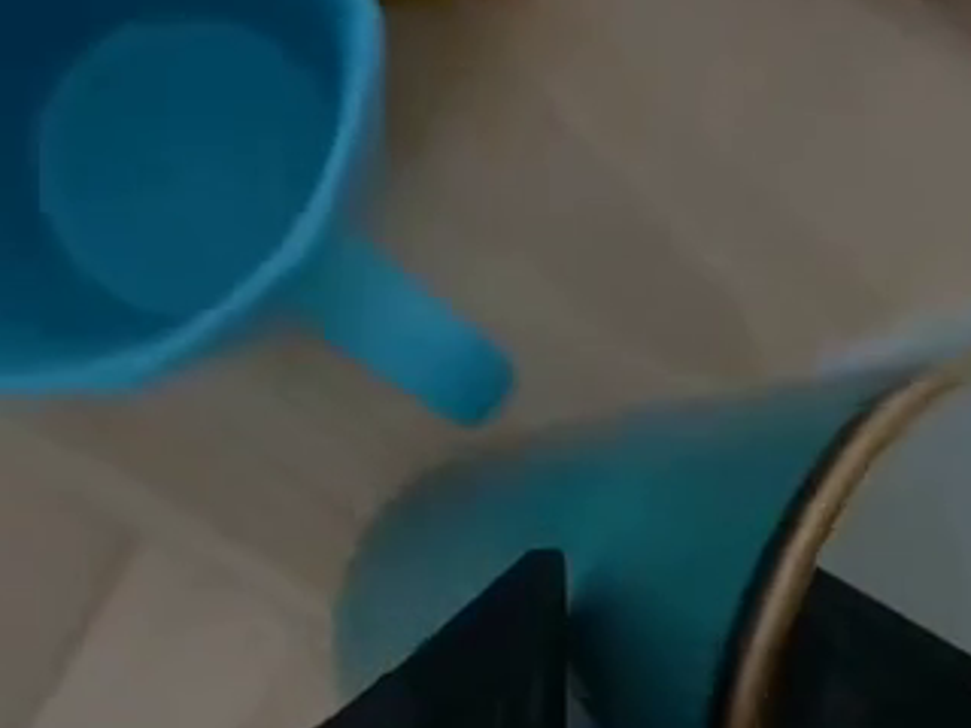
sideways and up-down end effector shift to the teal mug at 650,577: Left: 3 mm, up: 10 mm.
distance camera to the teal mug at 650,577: 94 mm.
